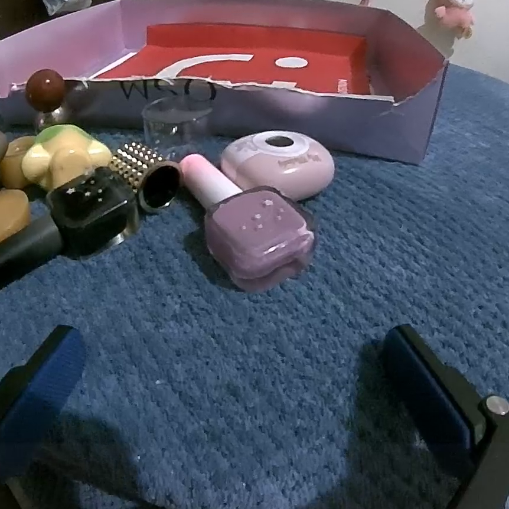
- Should the camera pan right to bring the box at (348,77) to the centre of the shot?
- yes
- Which half of the picture would contain the part of the box at (348,77), right or left, after a flip that keeps the left and right edges where they are?
- right
